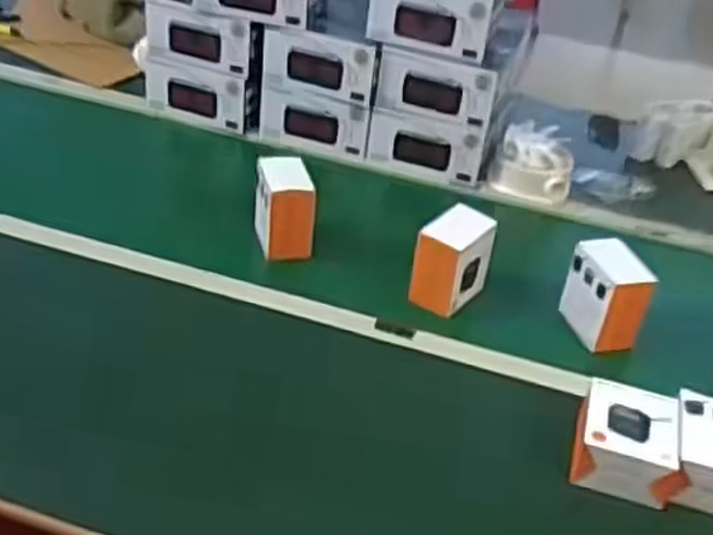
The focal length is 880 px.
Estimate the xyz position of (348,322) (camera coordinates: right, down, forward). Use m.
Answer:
(-0.010, 0.067, 1.080)

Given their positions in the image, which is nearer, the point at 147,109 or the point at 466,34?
the point at 466,34

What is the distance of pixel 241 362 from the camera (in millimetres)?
1082

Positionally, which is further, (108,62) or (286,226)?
(108,62)

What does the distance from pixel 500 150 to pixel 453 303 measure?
0.364 metres

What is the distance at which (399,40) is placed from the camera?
132.0 centimetres

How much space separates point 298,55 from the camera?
1.371 meters

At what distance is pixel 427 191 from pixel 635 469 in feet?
2.032

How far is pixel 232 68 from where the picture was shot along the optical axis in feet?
4.605

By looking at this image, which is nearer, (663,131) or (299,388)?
(299,388)

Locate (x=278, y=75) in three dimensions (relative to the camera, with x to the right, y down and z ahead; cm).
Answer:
(-12.5, -30.6, 140.2)

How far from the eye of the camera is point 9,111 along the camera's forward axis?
62.66 inches

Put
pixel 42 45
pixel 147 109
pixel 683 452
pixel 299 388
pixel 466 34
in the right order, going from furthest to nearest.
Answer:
pixel 42 45, pixel 147 109, pixel 466 34, pixel 299 388, pixel 683 452

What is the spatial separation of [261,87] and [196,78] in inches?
4.42

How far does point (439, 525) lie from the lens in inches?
47.02

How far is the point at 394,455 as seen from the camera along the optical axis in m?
1.184

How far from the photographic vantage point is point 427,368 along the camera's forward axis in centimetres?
121.5

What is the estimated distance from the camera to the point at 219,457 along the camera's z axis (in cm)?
104.5

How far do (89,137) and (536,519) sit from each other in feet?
3.375

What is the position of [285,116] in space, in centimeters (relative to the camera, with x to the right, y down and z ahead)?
(-11.6, -24.8, 143.7)

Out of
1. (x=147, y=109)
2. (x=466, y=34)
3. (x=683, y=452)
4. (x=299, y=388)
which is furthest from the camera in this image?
(x=147, y=109)

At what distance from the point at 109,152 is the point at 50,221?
0.567 ft

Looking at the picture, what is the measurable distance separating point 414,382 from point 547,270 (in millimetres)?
334
